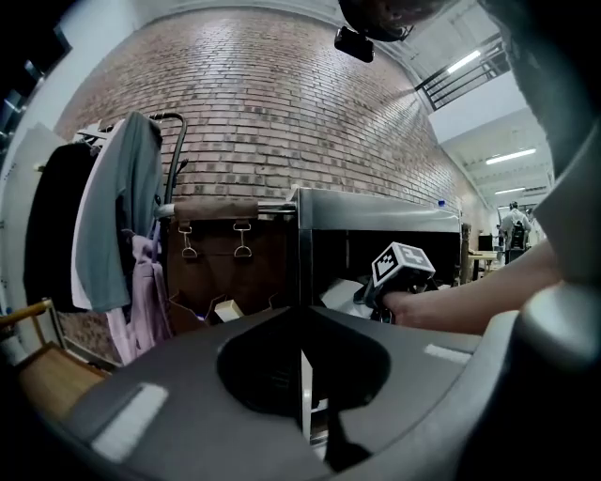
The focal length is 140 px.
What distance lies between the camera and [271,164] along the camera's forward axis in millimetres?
696

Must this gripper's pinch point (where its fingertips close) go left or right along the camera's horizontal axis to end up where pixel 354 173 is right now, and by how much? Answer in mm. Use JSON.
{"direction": "right", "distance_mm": 350}

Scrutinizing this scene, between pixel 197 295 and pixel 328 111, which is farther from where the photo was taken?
pixel 328 111

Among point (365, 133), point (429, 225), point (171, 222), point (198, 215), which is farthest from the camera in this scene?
point (365, 133)

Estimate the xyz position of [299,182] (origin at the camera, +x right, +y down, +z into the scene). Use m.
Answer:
(-0.010, -0.306, 0.742)

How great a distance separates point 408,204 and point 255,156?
28.20 inches

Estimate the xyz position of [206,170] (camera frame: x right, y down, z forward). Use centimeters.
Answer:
(-47.3, -34.1, 59.1)

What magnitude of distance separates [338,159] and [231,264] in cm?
88.9

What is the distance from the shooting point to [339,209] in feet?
0.89

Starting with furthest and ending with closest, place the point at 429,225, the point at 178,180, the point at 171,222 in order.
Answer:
the point at 178,180
the point at 429,225
the point at 171,222

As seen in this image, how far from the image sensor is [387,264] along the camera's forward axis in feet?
0.73

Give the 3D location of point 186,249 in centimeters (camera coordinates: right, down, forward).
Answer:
(-20.9, 2.0, 21.8)

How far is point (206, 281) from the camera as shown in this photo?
0.781 feet

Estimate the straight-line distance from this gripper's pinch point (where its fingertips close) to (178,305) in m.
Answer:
0.24

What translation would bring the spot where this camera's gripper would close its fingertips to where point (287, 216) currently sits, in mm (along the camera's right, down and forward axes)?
(-34, -98, 171)

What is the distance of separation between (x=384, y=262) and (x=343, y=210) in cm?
12.5

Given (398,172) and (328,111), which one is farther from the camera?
(398,172)

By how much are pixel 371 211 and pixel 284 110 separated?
0.91 m

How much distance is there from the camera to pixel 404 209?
317 mm

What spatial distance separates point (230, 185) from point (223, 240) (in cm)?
51.7

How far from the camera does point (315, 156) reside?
0.78 metres

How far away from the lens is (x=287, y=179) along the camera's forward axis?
723mm

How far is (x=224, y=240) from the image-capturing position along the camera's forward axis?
0.785 ft

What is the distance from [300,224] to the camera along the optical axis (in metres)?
0.25

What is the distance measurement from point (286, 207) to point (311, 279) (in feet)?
0.46

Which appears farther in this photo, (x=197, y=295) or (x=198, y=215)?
(x=197, y=295)

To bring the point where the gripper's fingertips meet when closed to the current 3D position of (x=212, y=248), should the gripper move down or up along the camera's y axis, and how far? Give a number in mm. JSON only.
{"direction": "up", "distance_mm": 35}
